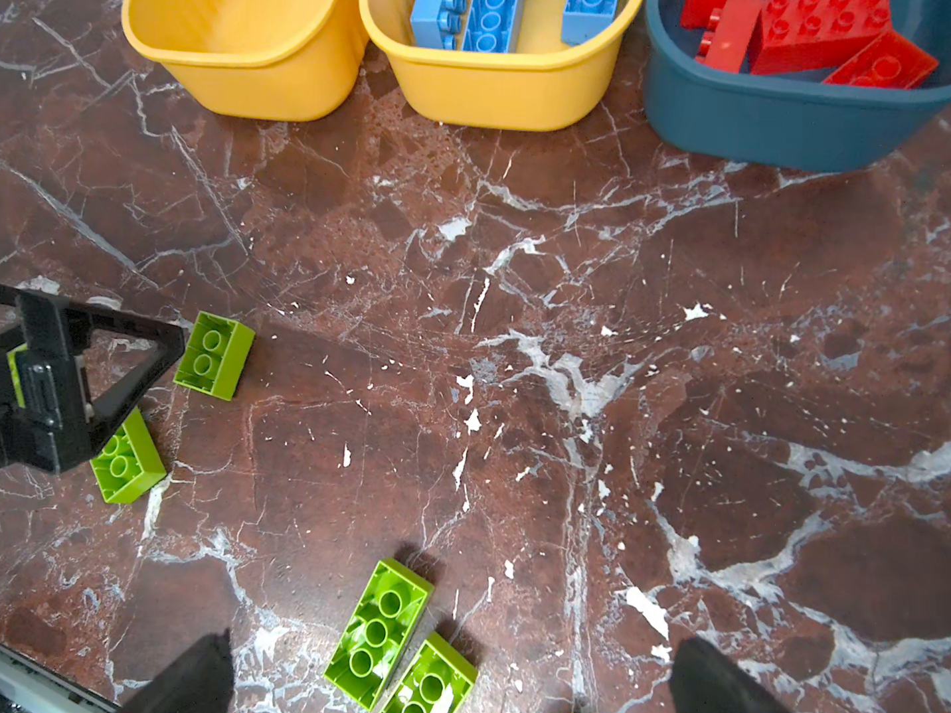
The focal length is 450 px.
1. Moving forward 44 centimetres along where it's aimed, does the hand stay short of the red lego at (x=894, y=64)?
[A] No
[B] Yes
A
2. State the lateral offset of the red lego at (x=894, y=64) with respect to the gripper tips.
[A] right: 24.6 centimetres
[B] left: 24.6 centimetres
A
3. fingers -> the yellow tub at (x=265, y=59): lateral, vertical, depth?
[A] right: 10.6 centimetres / up: 13.9 centimetres / forward: 27.4 centimetres
[B] left: 10.6 centimetres / up: 13.9 centimetres / forward: 27.4 centimetres
[C] left: 10.6 centimetres / down: 13.9 centimetres / forward: 27.4 centimetres
[D] right: 10.6 centimetres / down: 13.9 centimetres / forward: 27.4 centimetres
B
4. fingertips to the blue tub at (x=796, y=123) under 48 centimetres?
[A] Yes
[B] No
A
5. Checking alignment with the small green brick at (x=212, y=363): does the arm go left or right?
[A] left
[B] right
A
6. How far is it, along the gripper's heading, from the fingertips to the small green brick at (x=212, y=363)?
[A] 14.0 centimetres
[B] 32.2 centimetres
[C] 21.3 centimetres
C
